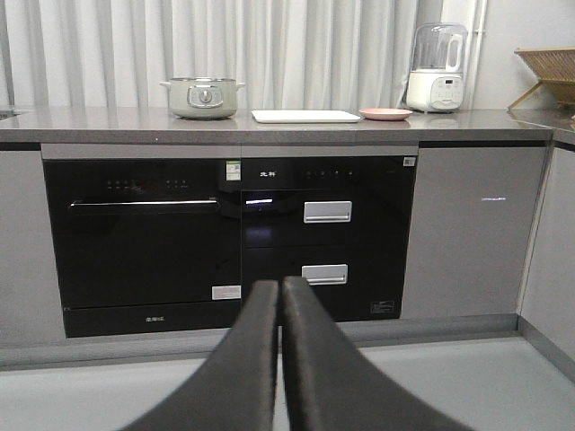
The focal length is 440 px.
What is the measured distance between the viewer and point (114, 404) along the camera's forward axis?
1386mm

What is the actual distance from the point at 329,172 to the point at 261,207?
0.25m

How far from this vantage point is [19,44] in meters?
1.81

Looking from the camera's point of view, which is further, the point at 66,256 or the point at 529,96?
the point at 529,96

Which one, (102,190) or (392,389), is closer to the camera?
(392,389)

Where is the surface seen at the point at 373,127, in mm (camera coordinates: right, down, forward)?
(313, -224, 1453)

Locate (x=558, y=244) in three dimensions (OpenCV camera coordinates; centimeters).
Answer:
(94.5, 16.3, 150.5)

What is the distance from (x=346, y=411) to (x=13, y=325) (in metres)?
1.71

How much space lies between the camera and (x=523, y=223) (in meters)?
1.61

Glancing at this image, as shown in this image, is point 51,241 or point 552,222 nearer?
point 51,241

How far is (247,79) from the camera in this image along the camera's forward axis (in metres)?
1.96

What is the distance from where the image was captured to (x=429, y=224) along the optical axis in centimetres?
156.7

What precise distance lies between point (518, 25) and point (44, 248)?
6.999ft

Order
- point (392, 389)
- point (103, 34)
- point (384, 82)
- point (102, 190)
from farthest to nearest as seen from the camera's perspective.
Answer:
point (384, 82), point (103, 34), point (102, 190), point (392, 389)

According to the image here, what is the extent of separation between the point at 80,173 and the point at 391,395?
1.43 m

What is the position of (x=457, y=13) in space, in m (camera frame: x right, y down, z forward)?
(0.793, -0.805, 1.966)

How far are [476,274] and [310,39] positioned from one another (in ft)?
3.87

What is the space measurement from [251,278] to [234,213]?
252mm

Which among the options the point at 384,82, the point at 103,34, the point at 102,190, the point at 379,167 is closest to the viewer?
the point at 102,190

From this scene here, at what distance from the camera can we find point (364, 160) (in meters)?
1.47

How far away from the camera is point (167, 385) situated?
1.49 meters

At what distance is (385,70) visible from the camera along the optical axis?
6.559 feet

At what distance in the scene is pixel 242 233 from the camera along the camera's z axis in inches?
58.61
